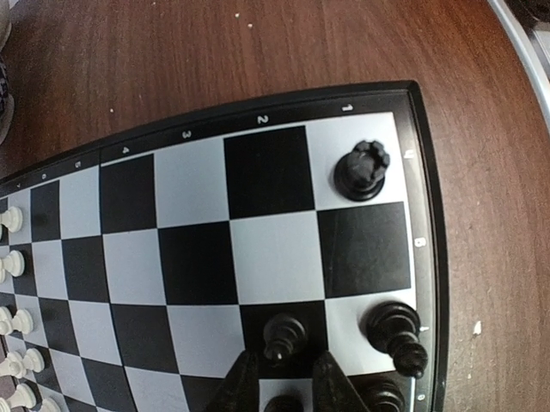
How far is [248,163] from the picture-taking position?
0.343 ft

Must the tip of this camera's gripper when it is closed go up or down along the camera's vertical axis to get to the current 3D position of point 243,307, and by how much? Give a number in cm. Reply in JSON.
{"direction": "up", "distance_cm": 1.8}

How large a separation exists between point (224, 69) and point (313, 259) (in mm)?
97

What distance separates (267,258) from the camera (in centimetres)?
10.2

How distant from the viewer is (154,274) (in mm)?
109

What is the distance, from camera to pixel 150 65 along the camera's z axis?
133 millimetres

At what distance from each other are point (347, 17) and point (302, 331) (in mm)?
142

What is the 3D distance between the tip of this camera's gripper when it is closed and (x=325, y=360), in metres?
0.017

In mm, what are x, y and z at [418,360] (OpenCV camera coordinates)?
(34, 37, 61)

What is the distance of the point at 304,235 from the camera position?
0.100m

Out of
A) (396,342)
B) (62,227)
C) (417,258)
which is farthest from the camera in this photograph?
(62,227)

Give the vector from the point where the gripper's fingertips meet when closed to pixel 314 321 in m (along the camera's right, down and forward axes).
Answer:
(0.010, -0.015, 0.005)

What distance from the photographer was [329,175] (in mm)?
100

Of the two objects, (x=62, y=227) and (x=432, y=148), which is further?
(x=62, y=227)

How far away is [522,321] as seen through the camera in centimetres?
10.0

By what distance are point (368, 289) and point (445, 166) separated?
63mm

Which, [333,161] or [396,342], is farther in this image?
[333,161]

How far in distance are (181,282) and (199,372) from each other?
3.9 centimetres

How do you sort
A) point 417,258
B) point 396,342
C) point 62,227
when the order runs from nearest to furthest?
point 396,342 → point 417,258 → point 62,227

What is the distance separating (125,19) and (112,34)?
0.013 metres

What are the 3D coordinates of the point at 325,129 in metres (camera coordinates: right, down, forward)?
(0.015, -0.031, 0.101)

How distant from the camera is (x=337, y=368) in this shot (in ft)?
0.255

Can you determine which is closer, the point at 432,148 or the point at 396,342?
the point at 396,342

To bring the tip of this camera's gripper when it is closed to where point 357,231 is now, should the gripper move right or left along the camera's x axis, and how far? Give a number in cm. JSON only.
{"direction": "right", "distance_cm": 2.5}

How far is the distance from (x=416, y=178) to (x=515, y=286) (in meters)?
0.076

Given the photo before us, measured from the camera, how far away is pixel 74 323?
116 millimetres

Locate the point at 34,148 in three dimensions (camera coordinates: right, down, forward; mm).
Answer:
(-172, -46, 147)
